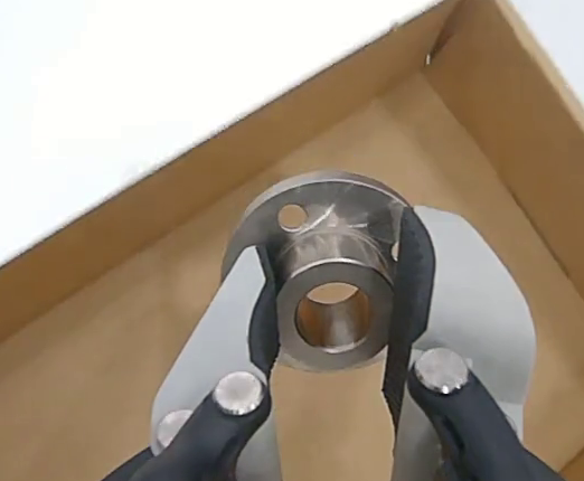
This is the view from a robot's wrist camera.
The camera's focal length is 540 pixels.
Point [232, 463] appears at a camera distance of 82 mm.
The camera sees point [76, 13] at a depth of 231 mm.
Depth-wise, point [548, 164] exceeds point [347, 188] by 82 mm.
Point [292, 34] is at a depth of 237 mm.
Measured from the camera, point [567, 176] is 198 mm away.
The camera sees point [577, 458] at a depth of 218 mm.
